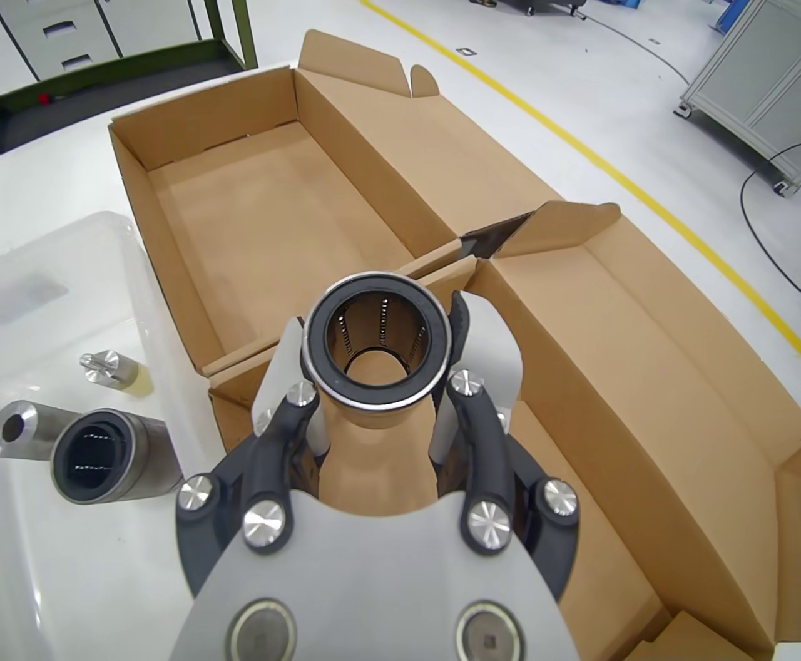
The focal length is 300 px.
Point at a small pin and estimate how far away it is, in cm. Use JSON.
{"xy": [110, 369], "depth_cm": 20.2}
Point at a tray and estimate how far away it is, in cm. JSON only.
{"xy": [62, 262], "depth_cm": 20.0}
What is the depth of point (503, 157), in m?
0.42
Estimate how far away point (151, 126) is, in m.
0.31
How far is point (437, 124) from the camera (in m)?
0.42
